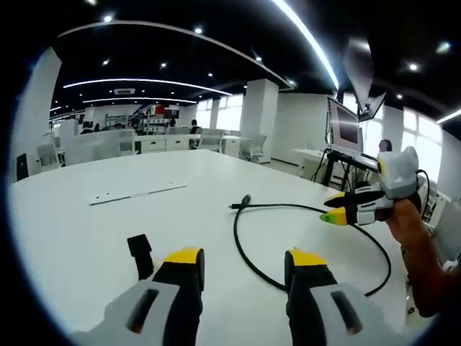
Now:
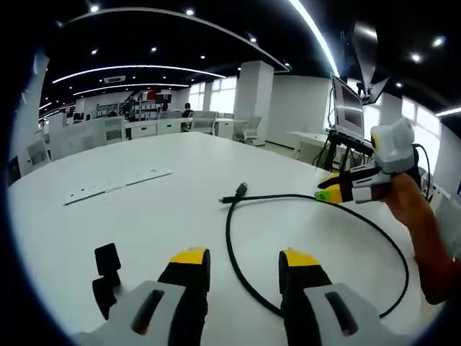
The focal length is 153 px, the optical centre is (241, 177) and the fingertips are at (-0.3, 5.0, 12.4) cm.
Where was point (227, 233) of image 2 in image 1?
[235, 230]
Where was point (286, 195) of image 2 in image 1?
[286, 205]
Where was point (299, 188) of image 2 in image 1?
[299, 200]
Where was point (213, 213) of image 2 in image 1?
[221, 217]
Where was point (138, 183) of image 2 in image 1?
[158, 192]
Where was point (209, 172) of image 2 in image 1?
[219, 186]
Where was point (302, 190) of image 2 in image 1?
[301, 201]
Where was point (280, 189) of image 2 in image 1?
[281, 200]
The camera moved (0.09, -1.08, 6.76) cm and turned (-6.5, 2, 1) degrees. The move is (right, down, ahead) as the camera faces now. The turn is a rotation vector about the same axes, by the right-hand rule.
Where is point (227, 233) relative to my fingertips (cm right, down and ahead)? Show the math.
In image 1: (235, 230)
Lens distortion: small
Corrected for the turn = (235, 230) rotated by (6.5, -2, -1) degrees = (231, 211)
Disparity in y = 211 − 233 = -22 px
Pixels from centre = 211 − 177 = 34 px
Depth = (focal length × move down − pixels from centre × move ahead) ÷ disparity = (153 × (-1.08) − 34 × 6.76) ÷ (-22) = (-165.24 − 229.84) ÷ (-22) = -395.08 ÷ (-22) = 18.0 cm
Right of the camera ≈ -1.7 cm
Down from the camera ≈ 6.9 cm
From the fingertips = (right, down, depth) − fingertips = (-1.7, 6.9, 18.0) − (-0.3, 5.0, 12.4) = (-1.4, 1.9, 5.6) cm
Between the fingers? no
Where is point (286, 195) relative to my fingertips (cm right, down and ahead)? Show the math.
In image 1: (286, 205)
Lens distortion: small
Corrected for the turn = (286, 205) rotated by (6.5, -2, -1) degrees = (280, 186)
Disparity in y = 186 − 195 = -9 px, too small to triangulate
Depth ≈ 28.5 cm
Right of the camera ≈ 8.7 cm
Down from the camera ≈ 3.5 cm
From the fingertips = (right, down, depth) − fingertips = (8.7, 3.5, 28.5) − (-0.3, 5.0, 12.4) = (9.0, -1.5, 16.1) cm
Between the fingers? no
